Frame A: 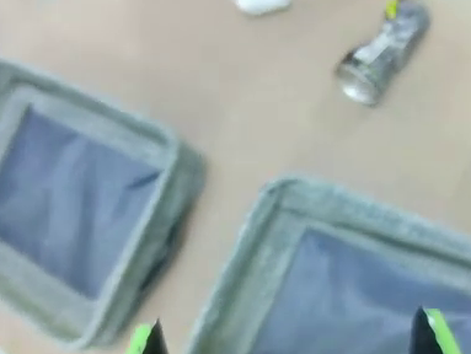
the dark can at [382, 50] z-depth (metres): 0.405
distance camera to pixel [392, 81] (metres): 0.440
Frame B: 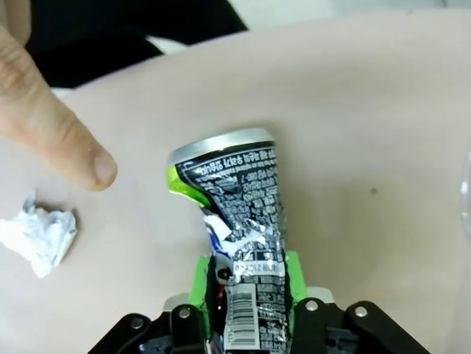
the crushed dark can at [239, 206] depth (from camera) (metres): 0.125
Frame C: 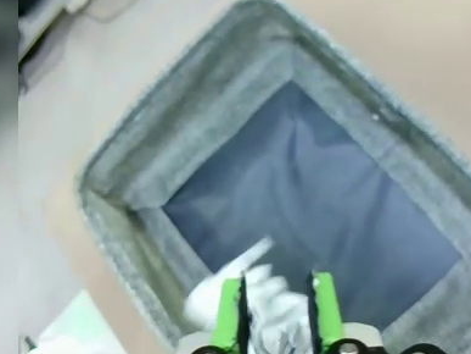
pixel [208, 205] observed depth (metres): 0.384
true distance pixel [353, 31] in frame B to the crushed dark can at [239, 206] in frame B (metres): 0.110
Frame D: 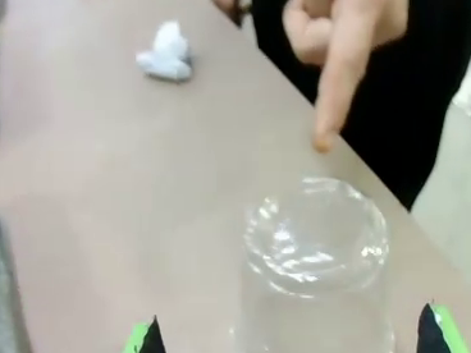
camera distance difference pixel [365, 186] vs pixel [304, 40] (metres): 0.051
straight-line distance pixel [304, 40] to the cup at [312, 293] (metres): 0.172
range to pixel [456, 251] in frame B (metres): 0.144
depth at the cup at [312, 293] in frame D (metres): 0.163
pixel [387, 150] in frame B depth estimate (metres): 0.148
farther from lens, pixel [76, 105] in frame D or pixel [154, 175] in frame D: pixel [76, 105] in frame D
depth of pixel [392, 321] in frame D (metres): 0.252
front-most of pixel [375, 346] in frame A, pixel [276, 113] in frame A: pixel [375, 346] in frame A
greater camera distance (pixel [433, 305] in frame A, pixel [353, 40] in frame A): pixel [353, 40] in frame A
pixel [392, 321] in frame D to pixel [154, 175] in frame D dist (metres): 0.205
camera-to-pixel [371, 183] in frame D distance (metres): 0.330
